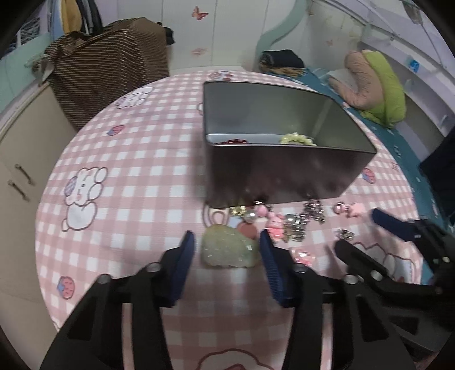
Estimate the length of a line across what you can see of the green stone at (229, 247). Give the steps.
Actual span ≈ 3.0 cm
Endpoints: (229, 226), (229, 267)
Span in pixels = 267 - 226 = 41 px
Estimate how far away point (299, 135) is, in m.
0.200
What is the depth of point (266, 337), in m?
0.090
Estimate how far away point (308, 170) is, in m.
0.118
